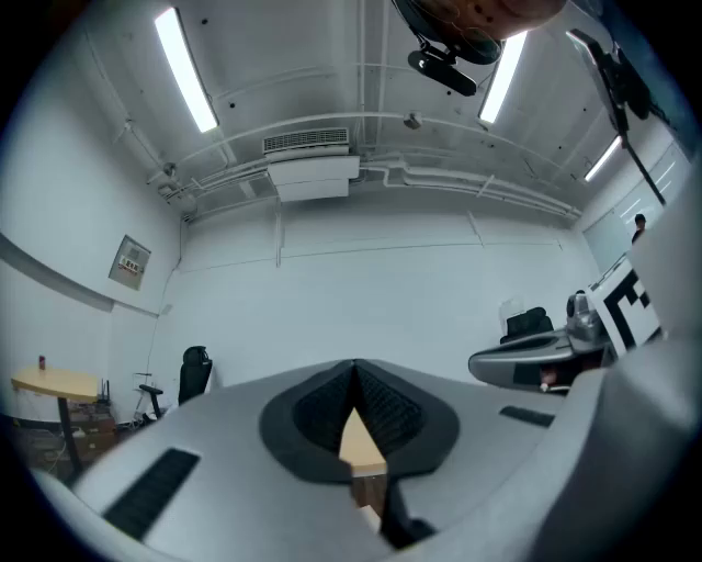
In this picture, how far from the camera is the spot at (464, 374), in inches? That's 50.1 inches.
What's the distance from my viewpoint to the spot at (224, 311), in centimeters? Roughly 149.2 centimeters.
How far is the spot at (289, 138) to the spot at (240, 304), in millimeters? I'd say 1686 millimeters.
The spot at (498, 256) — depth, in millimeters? The camera is 1728 millimeters from the spot at (498, 256).
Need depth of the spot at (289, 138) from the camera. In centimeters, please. It's roughly 118.6 centimeters from the lens.
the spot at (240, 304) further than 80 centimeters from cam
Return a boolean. true
